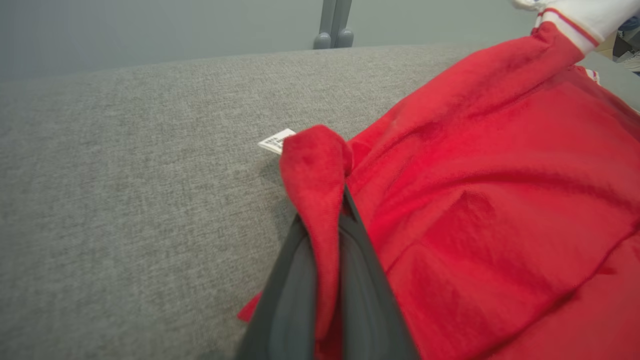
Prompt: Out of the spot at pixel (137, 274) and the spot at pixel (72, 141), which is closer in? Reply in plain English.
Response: The spot at pixel (137, 274) is nearer the lens.

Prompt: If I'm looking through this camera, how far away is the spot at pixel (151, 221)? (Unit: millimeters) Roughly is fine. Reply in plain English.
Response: 98 mm or so.

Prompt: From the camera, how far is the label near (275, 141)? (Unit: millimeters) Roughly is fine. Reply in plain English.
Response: Roughly 133 mm from the viewpoint.

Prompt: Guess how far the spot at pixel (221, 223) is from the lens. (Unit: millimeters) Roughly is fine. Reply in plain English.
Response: About 102 mm.

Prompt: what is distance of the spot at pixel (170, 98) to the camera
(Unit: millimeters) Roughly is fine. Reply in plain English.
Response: It's 147 mm away.

